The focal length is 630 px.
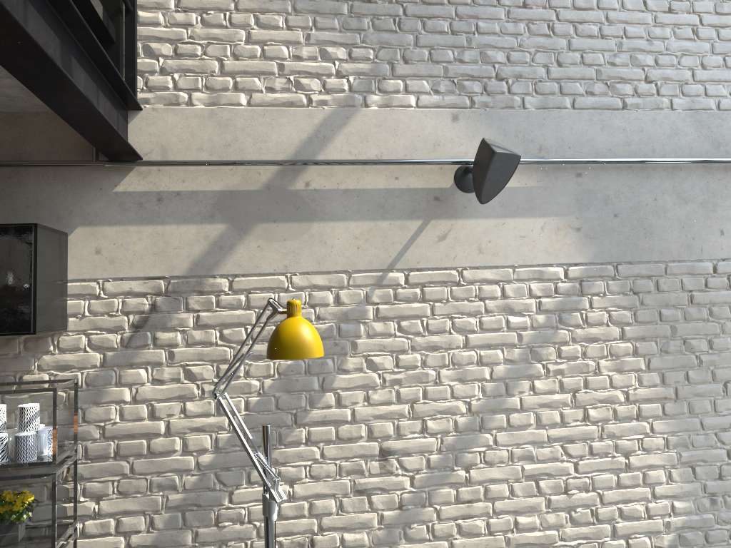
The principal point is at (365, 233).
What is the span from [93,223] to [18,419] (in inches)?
33.6

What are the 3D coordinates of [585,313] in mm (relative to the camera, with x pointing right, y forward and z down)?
(1083, 3115, 398)

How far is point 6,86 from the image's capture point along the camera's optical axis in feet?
8.12

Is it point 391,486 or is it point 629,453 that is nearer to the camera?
point 391,486

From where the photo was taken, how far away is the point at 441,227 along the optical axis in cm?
304

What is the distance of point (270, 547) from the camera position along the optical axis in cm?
231

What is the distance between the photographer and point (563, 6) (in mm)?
3261

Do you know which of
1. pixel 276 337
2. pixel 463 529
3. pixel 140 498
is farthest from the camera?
pixel 463 529

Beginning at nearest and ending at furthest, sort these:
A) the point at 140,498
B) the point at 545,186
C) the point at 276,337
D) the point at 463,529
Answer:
the point at 276,337 < the point at 140,498 < the point at 463,529 < the point at 545,186

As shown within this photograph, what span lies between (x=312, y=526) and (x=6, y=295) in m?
1.61

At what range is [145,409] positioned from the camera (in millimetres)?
2758

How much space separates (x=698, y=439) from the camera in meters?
3.14

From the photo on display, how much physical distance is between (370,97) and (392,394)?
1413 millimetres

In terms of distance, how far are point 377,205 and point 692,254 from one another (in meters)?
1.64

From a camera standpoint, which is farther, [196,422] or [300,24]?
[300,24]

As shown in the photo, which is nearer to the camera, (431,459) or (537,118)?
(431,459)

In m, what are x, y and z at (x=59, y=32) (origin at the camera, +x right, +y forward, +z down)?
(-0.93, 1.92, -0.61)

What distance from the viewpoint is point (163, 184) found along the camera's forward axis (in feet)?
9.39

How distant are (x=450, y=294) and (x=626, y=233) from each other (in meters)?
0.97

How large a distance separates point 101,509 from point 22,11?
2.06 metres

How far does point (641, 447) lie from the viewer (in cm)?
309

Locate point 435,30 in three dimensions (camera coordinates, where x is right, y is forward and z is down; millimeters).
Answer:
(349, 3140, -1008)

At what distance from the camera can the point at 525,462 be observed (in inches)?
118
